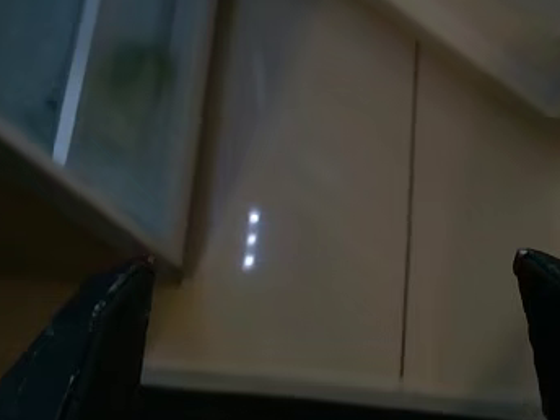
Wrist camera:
point [131, 358] depth from viewpoint (centimetres):
9.7
point [31, 354]–point [131, 358] distance (centimetres):
1.8
point [59, 419] observed depth (centimetres):
7.1
Euclidean distance point [2, 399] to point [39, 399] (centimetres):
0.5
point [39, 399] depth from viewpoint (centimetres):
7.4
Euclidean distance point [59, 419] to point [101, 396] (centimetres):
1.1
